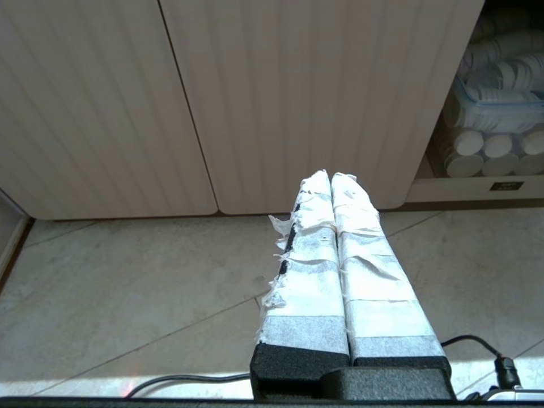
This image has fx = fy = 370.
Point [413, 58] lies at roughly 21.0 inches from the camera.
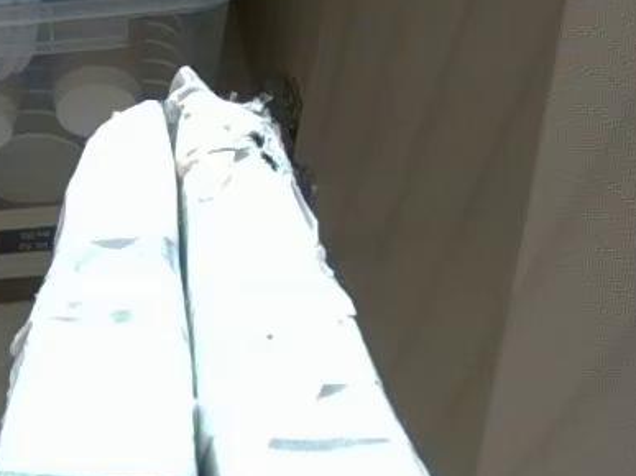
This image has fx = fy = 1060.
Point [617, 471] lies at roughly 15.0 inches from the camera.
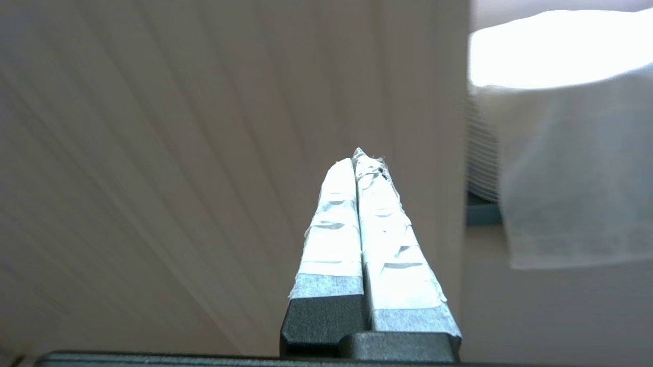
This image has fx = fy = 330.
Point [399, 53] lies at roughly 11.7 inches from the camera.
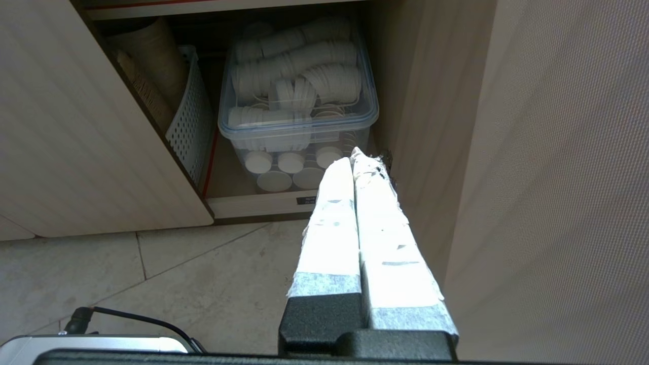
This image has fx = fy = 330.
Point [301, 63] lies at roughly 28.3 inches from the camera.
